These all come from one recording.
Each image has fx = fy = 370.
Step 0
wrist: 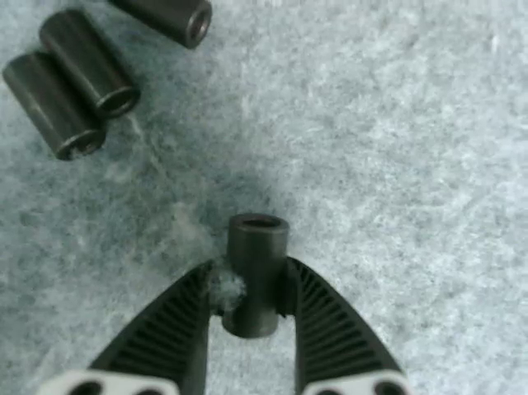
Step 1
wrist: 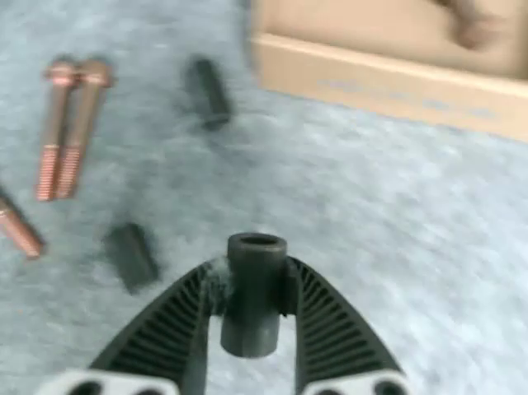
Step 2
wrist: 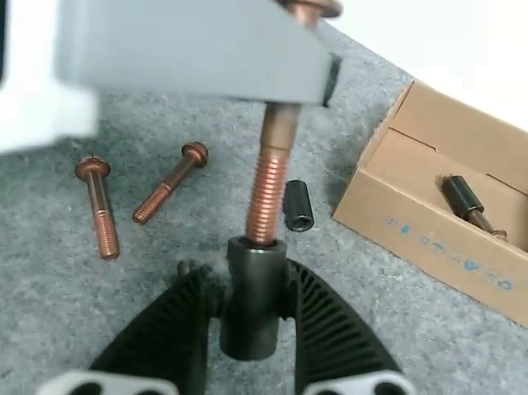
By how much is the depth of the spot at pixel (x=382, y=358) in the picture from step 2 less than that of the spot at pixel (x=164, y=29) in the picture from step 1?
129 mm
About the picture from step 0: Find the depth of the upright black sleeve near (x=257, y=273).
110 mm
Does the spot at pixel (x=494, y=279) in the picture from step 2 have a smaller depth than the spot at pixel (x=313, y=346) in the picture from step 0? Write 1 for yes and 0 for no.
0
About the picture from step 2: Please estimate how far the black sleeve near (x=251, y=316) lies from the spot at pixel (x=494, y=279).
187 mm
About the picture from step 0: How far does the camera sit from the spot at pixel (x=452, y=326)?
140 mm
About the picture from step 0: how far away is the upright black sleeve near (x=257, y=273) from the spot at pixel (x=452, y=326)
83 mm
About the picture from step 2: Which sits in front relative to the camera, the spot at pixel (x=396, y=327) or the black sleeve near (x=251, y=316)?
the black sleeve near (x=251, y=316)
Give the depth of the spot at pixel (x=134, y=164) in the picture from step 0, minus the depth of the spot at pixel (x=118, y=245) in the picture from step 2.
-75 mm
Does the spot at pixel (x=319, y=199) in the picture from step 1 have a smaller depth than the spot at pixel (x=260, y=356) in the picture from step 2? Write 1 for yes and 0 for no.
0
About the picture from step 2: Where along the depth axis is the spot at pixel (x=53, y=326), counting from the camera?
178 mm
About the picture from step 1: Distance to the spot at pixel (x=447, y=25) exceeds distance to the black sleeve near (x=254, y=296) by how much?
95 mm
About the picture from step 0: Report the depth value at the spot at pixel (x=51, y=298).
133 mm
